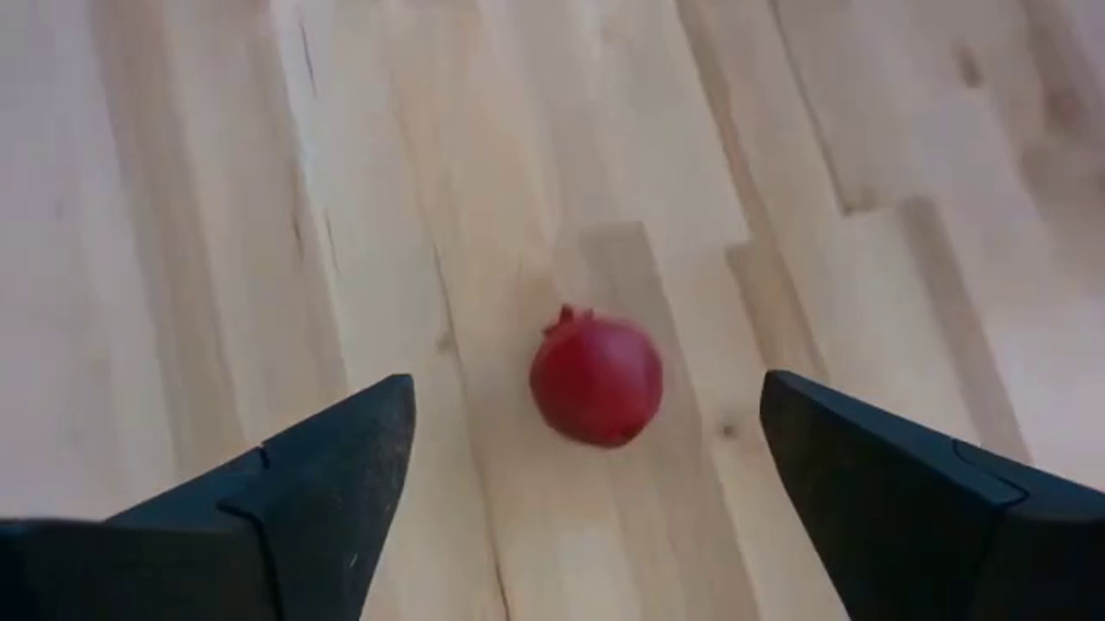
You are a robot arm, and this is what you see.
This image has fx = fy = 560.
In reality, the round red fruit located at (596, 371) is 4.7 centimeters wide.
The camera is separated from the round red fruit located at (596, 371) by 18.8 centimeters.
